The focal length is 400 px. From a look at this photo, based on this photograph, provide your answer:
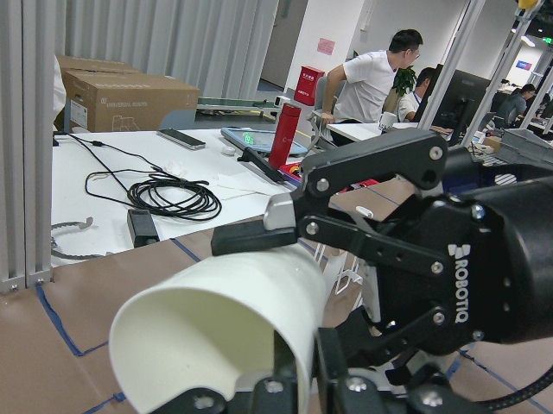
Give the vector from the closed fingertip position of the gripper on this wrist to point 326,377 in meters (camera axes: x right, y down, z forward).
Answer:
(0.002, -0.005, -0.036)

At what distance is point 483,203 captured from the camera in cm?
17.7

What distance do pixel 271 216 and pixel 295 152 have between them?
138.7 cm

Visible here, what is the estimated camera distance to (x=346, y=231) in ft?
0.56

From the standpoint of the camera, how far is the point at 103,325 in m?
0.51

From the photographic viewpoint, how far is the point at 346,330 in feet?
0.67

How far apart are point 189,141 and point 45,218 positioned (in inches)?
36.06

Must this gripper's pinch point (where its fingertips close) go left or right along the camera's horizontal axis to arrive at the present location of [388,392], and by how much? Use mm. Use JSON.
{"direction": "right", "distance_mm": 20}

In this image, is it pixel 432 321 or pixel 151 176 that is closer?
pixel 432 321

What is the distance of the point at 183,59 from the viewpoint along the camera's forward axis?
398.7 centimetres

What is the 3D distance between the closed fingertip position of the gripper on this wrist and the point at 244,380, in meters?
0.04

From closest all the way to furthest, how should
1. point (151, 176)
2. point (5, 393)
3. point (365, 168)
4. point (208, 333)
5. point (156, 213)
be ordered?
point (365, 168) < point (208, 333) < point (5, 393) < point (156, 213) < point (151, 176)

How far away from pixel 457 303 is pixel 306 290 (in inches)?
2.93

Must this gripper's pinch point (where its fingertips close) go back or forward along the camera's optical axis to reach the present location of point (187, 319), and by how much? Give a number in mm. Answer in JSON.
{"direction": "forward", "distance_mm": 25}

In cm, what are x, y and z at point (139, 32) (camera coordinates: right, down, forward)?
(-122.9, -156.2, 353.9)

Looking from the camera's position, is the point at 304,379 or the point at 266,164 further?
the point at 266,164

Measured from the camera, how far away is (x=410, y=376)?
0.678 feet

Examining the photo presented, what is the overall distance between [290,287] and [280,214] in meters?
0.03

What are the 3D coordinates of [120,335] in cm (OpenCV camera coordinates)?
(-6.5, 5.2, 16.4)

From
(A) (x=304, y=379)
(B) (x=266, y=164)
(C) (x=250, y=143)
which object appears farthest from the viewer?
(C) (x=250, y=143)

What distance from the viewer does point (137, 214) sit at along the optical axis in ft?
2.80

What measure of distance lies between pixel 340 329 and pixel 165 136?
1.28m

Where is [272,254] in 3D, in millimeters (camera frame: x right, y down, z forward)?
(-3, 20, 177)

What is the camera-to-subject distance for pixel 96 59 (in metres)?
3.32

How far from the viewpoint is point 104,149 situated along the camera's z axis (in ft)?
3.82

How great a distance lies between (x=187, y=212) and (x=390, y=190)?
671 mm

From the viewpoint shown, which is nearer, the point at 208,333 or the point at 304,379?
the point at 304,379
